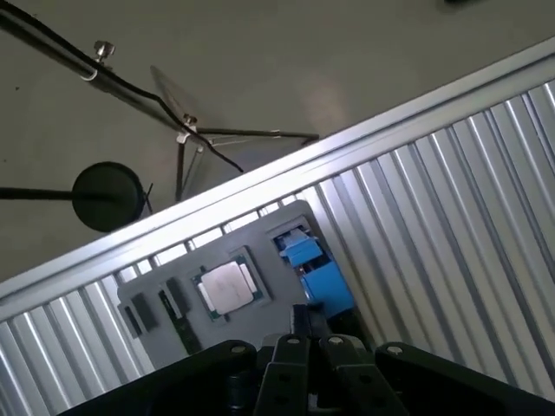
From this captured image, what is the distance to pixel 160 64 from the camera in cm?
112.1

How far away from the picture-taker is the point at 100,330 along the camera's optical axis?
0.34m

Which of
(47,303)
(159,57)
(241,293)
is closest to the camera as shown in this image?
(241,293)

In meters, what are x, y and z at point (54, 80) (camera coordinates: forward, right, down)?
(1.134, -0.760, -0.439)

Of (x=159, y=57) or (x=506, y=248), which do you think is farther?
(x=159, y=57)

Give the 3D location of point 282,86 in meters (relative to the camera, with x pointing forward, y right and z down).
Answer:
(1.128, 0.010, -0.413)

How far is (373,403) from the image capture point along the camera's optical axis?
7.6 centimetres

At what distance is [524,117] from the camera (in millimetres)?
328

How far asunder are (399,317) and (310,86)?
94.9cm

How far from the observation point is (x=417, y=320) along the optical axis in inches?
13.16

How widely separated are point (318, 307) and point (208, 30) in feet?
3.86

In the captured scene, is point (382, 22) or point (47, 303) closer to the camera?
point (47, 303)

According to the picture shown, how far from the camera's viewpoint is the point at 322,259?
0.600 ft

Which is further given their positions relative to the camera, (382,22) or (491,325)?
(382,22)

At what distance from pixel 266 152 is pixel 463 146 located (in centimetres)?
84.2

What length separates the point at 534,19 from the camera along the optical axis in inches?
44.06

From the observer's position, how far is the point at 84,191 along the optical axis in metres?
1.13

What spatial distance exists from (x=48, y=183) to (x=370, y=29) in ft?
3.96

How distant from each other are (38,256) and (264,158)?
2.826ft

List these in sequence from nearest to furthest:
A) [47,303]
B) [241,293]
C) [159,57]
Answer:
[241,293], [47,303], [159,57]

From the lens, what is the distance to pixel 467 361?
13.15 inches

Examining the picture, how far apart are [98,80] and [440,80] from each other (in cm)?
107.9

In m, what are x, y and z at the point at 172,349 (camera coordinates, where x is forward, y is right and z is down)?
(0.330, -0.105, 0.137)
